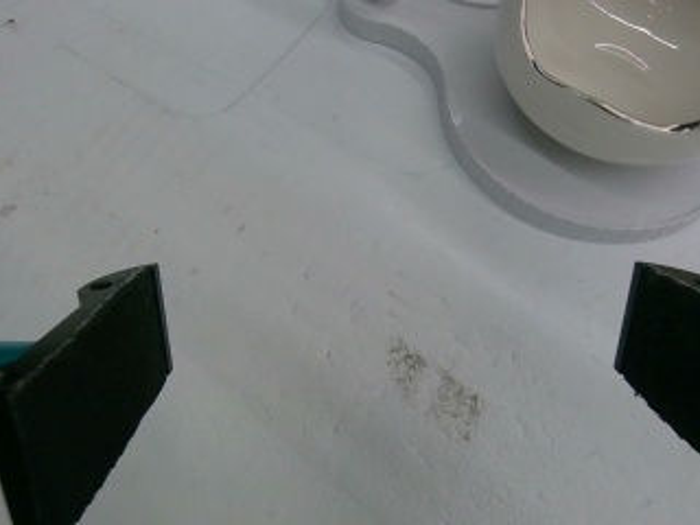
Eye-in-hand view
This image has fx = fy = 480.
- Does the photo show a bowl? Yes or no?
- Yes.
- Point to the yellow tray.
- I don't see any yellow tray in this image.
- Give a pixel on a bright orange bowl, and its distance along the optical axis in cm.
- There isn't a bright orange bowl in this view.
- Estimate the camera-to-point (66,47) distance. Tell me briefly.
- About 29 cm from the camera.
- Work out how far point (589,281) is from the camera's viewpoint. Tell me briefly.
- Its depth is about 24 cm.
